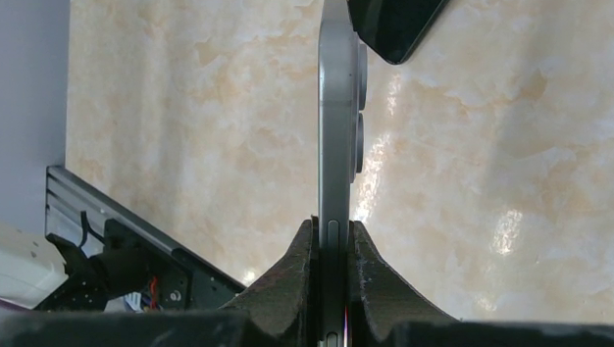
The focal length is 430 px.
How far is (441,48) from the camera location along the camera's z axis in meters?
0.317

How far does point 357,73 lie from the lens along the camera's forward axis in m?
0.096

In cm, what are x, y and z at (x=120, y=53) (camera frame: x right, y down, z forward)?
(-25.3, -16.4, 60.1)

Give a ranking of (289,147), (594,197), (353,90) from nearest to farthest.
1. (353,90)
2. (594,197)
3. (289,147)

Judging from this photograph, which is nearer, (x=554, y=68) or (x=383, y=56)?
(x=554, y=68)

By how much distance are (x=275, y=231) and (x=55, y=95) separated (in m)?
0.525

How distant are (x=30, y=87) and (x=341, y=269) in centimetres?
77.7

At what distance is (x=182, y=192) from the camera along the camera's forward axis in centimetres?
54.7

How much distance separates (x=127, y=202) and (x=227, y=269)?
21.4 centimetres

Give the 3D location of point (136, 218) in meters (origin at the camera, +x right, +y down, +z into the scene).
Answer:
(-0.238, 0.063, 0.622)

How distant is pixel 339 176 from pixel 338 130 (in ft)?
0.039

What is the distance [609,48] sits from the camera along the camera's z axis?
0.248 m

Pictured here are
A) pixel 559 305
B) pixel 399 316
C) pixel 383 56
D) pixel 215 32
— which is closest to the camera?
pixel 399 316

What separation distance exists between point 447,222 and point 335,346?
0.242m

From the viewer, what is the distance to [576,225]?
27.2 centimetres

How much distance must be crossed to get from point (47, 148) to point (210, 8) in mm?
471

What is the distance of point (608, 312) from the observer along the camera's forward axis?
0.265 meters

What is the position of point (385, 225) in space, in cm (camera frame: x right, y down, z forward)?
(7.0, 4.6, 36.8)

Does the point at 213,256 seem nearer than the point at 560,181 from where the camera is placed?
No

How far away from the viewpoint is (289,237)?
0.441 metres

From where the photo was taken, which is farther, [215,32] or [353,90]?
[215,32]

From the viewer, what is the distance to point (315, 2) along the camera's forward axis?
387 mm

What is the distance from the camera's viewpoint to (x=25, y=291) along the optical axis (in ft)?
1.492
